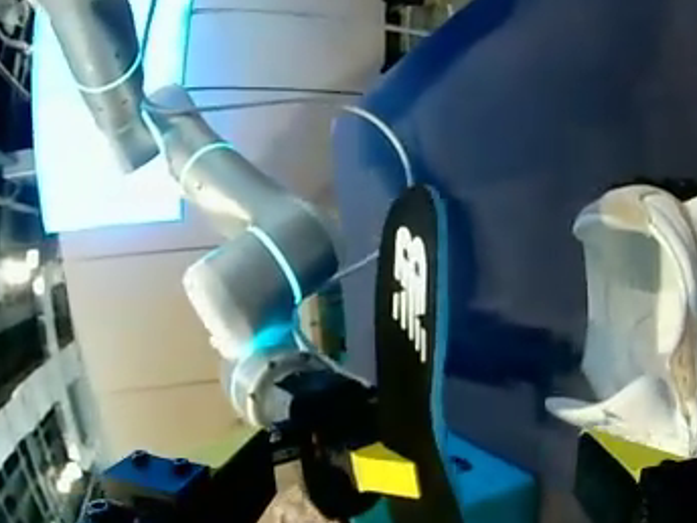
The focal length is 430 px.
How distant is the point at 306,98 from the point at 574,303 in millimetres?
2063

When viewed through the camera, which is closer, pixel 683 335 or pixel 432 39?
pixel 683 335

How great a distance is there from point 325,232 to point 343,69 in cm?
201.7

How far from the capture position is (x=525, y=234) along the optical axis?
0.457 meters

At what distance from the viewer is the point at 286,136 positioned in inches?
86.67

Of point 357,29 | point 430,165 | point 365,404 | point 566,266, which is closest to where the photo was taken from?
point 365,404

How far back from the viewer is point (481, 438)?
1.832 ft

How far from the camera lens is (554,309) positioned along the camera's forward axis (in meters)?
0.419

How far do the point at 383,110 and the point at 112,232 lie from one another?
1771mm

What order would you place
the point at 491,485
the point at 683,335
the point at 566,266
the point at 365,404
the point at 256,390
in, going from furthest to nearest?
the point at 491,485, the point at 566,266, the point at 256,390, the point at 365,404, the point at 683,335

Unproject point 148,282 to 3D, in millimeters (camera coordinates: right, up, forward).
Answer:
(-1072, -104, 2112)

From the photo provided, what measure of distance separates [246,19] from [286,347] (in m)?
2.124

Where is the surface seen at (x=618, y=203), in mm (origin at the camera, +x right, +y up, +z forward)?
(168, 38, 229)

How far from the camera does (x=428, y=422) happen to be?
0.591 ft

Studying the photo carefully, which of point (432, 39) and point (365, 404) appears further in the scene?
point (432, 39)

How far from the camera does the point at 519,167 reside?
0.457 metres

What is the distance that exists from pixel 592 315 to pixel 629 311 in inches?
1.13

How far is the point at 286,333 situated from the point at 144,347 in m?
2.055

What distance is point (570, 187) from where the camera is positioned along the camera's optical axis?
15.22 inches

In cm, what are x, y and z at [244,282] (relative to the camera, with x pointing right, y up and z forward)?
(-10.8, -2.1, 43.4)

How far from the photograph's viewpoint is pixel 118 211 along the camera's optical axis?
5.204 ft

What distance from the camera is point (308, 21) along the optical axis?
2.088 meters

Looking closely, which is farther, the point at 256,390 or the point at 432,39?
the point at 432,39
